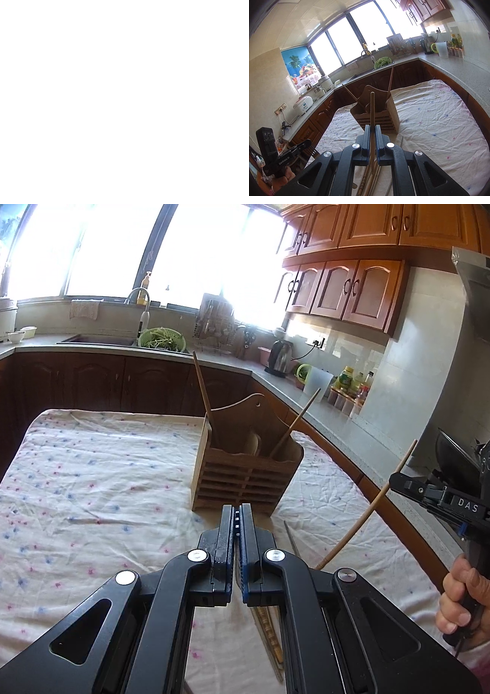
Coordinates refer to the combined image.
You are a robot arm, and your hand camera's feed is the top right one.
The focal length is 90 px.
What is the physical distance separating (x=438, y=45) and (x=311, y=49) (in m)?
2.711

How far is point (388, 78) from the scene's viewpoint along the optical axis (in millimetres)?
1221

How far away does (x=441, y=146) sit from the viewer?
7.55 inches

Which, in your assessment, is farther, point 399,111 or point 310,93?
point 310,93

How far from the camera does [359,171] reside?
246 mm

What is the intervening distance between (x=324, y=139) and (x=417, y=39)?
1.796 meters

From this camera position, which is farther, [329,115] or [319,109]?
[329,115]

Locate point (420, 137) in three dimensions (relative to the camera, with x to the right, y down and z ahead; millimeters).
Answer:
(160, 113, 260)

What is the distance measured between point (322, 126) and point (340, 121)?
2.467ft

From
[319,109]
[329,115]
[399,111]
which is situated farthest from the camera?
[329,115]

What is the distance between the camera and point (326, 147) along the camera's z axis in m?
0.412

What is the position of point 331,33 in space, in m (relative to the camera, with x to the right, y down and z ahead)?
(-0.940, -1.655, 1.569)

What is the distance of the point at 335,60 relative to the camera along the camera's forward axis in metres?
1.937

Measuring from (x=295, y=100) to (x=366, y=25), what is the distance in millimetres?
1980

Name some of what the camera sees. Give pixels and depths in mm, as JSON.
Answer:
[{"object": "wooden chopstick", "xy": [372, 120], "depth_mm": 133}]

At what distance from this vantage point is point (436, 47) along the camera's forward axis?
61.9cm

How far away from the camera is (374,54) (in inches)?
61.40

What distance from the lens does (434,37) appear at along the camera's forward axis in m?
0.989
